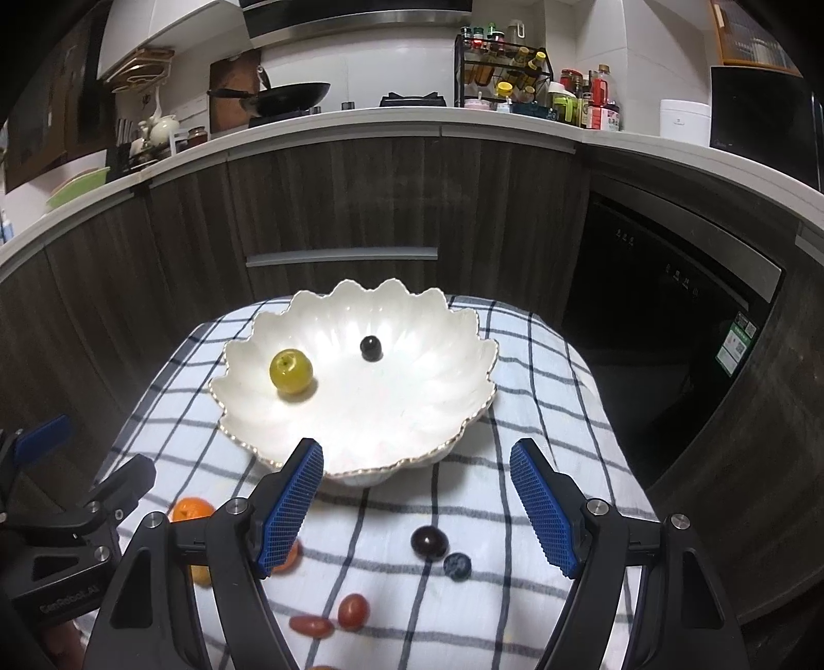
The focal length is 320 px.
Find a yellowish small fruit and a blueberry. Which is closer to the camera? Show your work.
Yellowish small fruit: pixel (290, 368), depth: about 30.9 cm
Blueberry: pixel (456, 564), depth: about 18.9 cm
Compare the depths: 18.9 < 30.9
Closer: blueberry
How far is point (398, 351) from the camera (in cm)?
39.1
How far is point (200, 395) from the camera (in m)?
0.332
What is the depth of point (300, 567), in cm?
19.4
